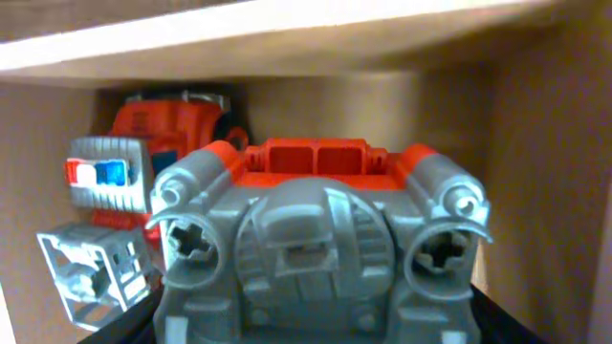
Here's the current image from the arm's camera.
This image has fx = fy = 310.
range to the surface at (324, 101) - 16 centimeters
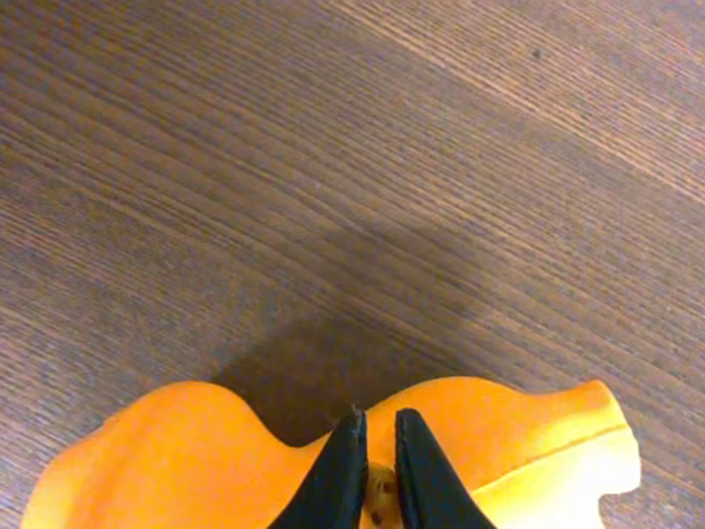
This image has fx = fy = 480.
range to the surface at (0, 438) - 15 centimeters
